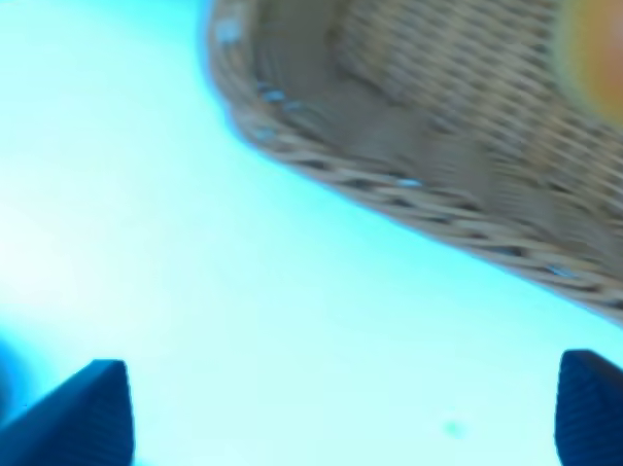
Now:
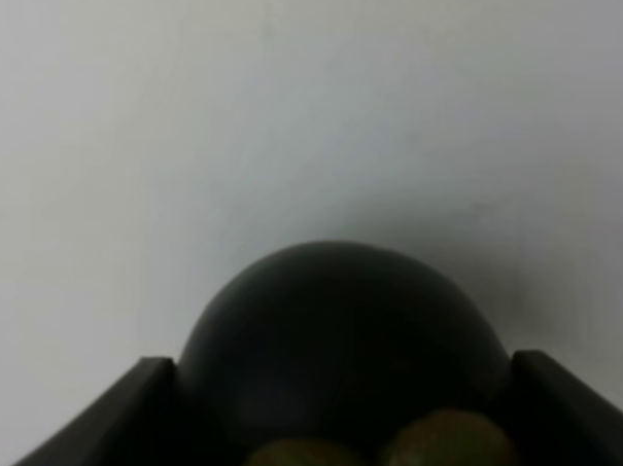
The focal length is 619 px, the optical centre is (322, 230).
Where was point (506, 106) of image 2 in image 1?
out of view
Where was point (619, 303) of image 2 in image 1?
[46, 340]
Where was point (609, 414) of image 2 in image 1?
on the gripper
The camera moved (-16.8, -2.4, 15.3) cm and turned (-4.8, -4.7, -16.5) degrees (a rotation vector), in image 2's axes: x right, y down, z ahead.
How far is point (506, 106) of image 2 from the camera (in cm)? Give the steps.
Match in image 1: out of view, so can't triangulate
Depth ≈ 13.1 cm
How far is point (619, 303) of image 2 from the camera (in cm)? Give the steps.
Match in image 1: (46, 340)
Lens distortion: small
With the camera's turn undone = (46, 340) rotated by (4.8, 4.7, 16.5) degrees = (94, 213)
Parallax in x = 94 - 619 = -525 px
Pixels from centre = 94 - 322 = -228 px
Depth = (focal length · move right - pixels from centre · move ahead) / parallax = (619 · (-16.8) - (-228) · 15.3) / (-525) = (-10399.2 - (-3488.4)) / (-525) = -6910.8 / (-525) = 13.2 cm
